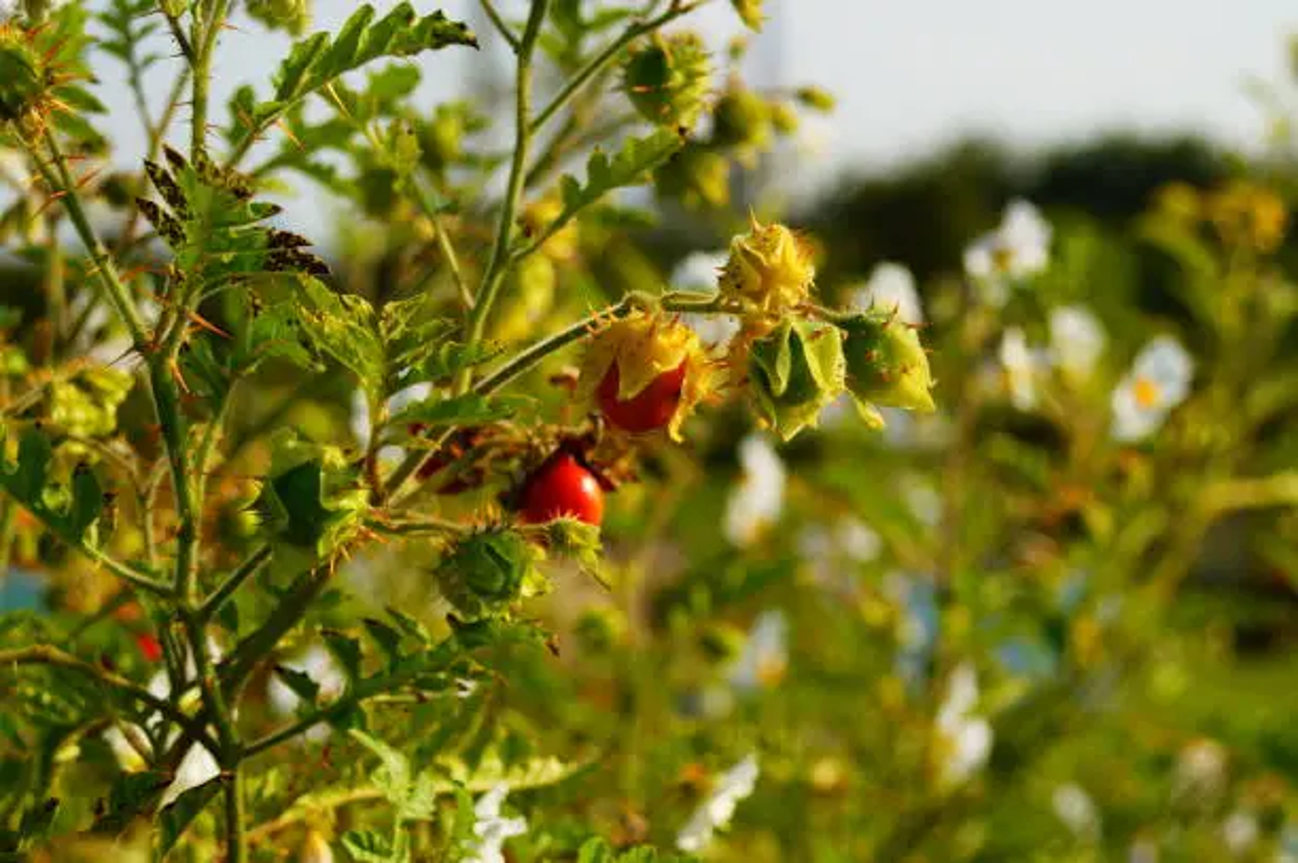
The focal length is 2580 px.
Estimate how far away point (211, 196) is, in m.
0.445
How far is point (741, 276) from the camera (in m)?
0.472
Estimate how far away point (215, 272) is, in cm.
45.5
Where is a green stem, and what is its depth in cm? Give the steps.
Location: (90, 238)
Opposite edges: (20, 136), (145, 346)
Size in pixels = sqrt((145 - 20)^2 + (346 - 136)^2) = 244 px
Actual size: about 4.4 cm
Distance = focal length * actual size / size in pixels = 2580 * 4.4 / 244 = 46.5 cm
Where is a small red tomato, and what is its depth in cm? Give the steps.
Location: (641, 401)
Opposite edges: (601, 410), (683, 389)
Size in pixels = sqrt((683 - 601)^2 + (410 - 389)^2) = 85 px
Actual size: about 1.6 cm
Distance = focal length * actual size / size in pixels = 2580 * 1.6 / 85 = 48.6 cm
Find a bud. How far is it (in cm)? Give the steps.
Location: (647, 363)
Opposite edges: (586, 350), (713, 378)
Size in pixels = sqrt((713 - 586)^2 + (378 - 350)^2) = 130 px
Actual size: about 2.4 cm
Distance = focal length * actual size / size in pixels = 2580 * 2.4 / 130 = 47.6 cm
